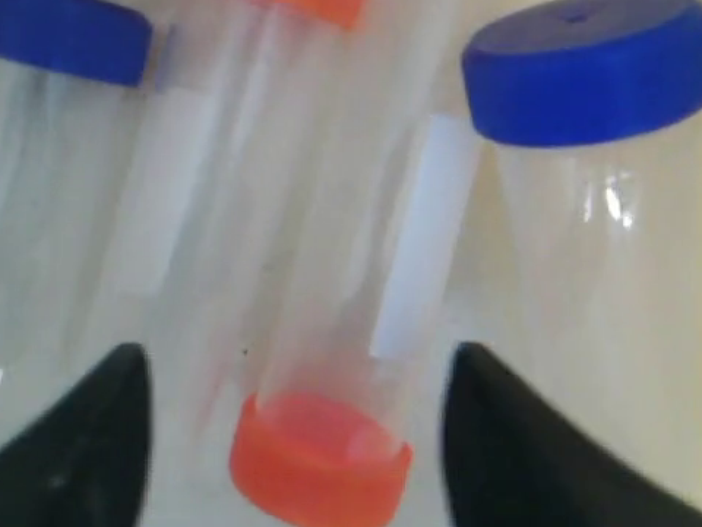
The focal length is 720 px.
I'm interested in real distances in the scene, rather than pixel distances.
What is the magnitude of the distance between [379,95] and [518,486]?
0.073 m

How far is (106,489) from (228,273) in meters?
0.055

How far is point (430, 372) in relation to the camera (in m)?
0.151

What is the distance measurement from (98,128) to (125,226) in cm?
1.9

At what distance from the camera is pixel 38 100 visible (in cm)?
12.8

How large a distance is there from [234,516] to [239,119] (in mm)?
84

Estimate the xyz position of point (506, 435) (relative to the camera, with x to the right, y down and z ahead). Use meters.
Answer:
(0.019, 0.021, 0.093)

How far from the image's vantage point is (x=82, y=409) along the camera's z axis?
9.2cm

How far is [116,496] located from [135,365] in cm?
1.8

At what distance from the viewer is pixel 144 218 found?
0.134 m

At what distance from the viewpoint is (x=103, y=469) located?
0.295 feet

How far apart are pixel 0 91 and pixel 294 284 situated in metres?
0.065

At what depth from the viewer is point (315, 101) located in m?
0.132

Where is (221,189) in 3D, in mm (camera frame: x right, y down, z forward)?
(-24, -14, 134)

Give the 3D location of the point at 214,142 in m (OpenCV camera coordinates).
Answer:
(-0.025, -0.022, 0.132)

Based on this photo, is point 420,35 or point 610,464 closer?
point 610,464

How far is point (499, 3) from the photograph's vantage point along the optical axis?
130 mm

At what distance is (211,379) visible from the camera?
14.7 cm

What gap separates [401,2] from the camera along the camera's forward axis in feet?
0.422

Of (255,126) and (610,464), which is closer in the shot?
(610,464)
